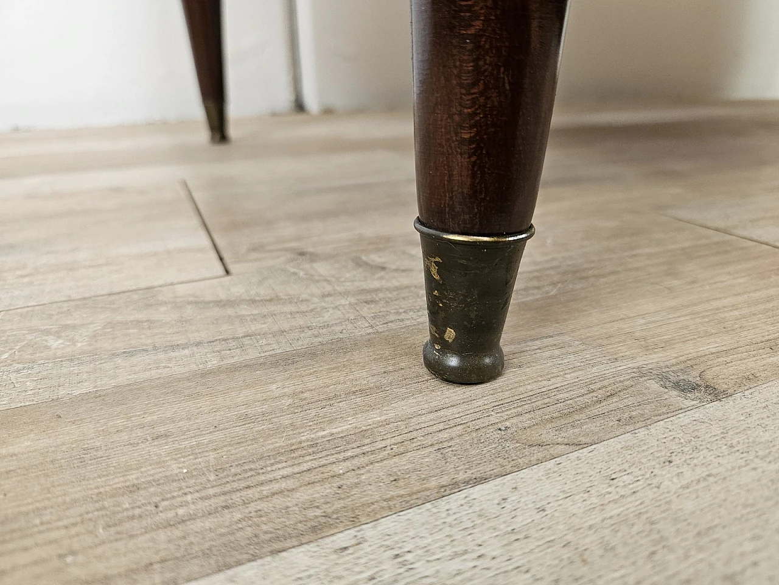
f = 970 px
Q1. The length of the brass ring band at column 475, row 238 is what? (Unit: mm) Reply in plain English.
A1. In real life, the brass ring band at column 475, row 238 is about 26 millimetres long.

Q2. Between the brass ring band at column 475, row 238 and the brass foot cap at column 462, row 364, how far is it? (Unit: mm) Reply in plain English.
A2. The distance from the brass foot cap at column 462, row 364 to the brass ring band at column 475, row 238 is 37 millimetres.

